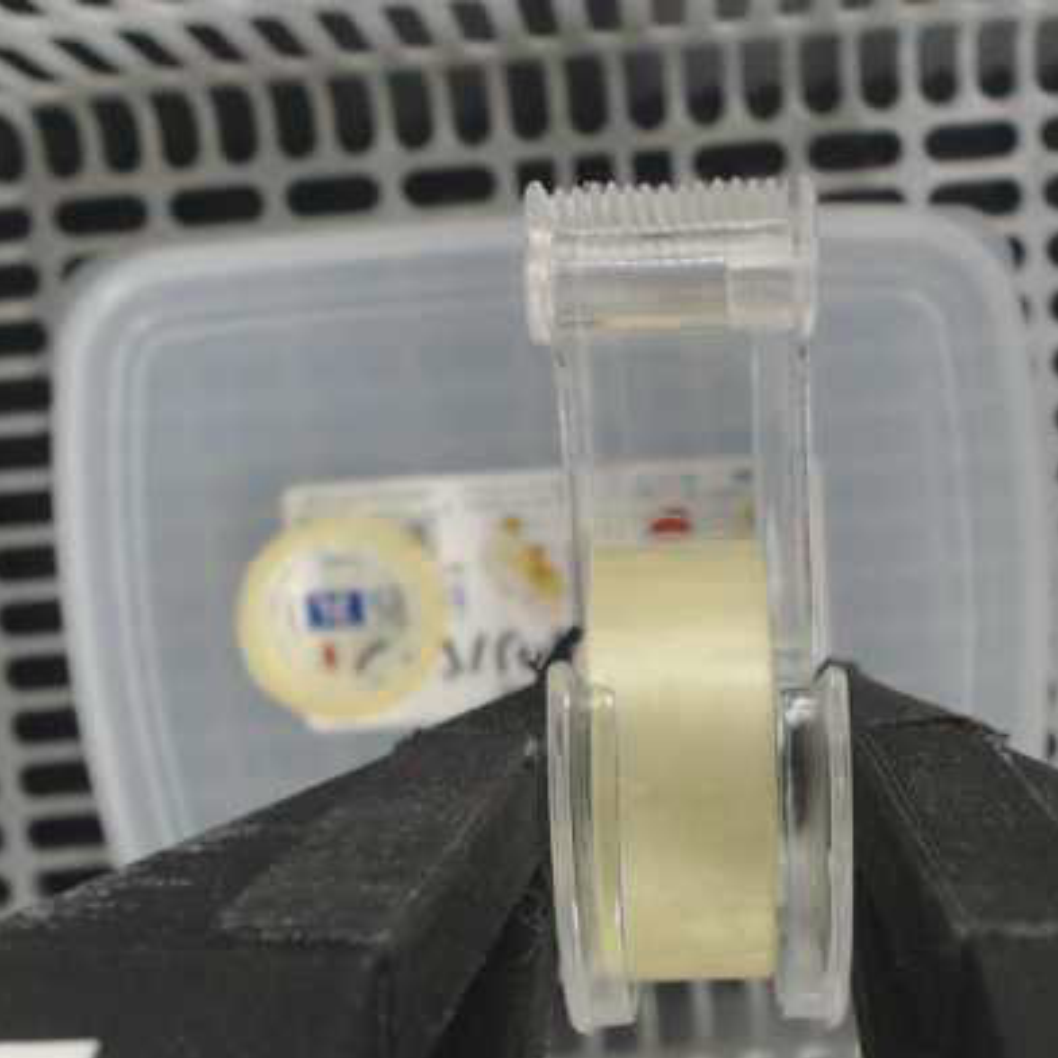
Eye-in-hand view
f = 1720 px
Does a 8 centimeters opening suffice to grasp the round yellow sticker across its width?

yes

